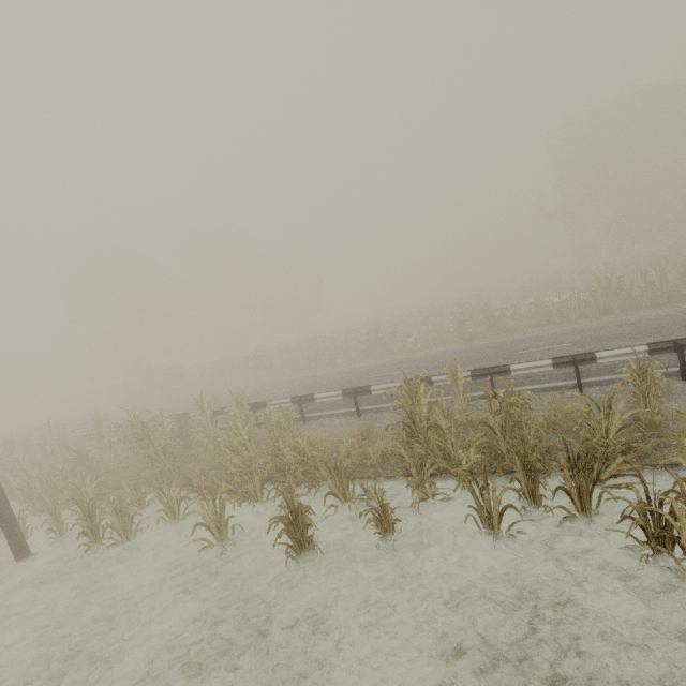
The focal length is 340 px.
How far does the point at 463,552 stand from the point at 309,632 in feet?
8.78

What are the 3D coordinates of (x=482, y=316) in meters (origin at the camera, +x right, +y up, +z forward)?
(7.98, 1.50, 19.56)

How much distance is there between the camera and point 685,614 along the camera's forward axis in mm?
3957

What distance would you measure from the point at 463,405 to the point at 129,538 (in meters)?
8.29

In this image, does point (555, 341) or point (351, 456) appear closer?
point (351, 456)

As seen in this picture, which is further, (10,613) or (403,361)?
(403,361)

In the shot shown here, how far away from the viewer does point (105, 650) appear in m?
5.56

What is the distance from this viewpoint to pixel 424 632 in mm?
4516

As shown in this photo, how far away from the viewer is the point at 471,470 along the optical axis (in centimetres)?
609

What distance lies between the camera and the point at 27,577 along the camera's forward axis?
26.3 feet

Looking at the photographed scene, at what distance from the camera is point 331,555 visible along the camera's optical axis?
636cm

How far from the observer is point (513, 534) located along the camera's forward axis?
16.6 feet

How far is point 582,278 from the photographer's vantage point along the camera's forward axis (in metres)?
28.4

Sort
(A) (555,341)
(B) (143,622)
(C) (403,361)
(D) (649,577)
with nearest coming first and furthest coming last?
(D) (649,577)
(B) (143,622)
(A) (555,341)
(C) (403,361)

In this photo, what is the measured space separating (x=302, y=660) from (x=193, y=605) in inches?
102

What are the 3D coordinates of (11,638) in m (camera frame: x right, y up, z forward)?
(-6.06, -5.39, 6.26)

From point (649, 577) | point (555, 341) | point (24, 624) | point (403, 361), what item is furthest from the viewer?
point (403, 361)

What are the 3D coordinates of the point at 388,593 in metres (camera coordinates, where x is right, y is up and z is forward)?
(0.70, -3.83, 5.25)

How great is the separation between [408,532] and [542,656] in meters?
2.74

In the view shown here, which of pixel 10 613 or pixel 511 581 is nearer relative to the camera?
pixel 511 581
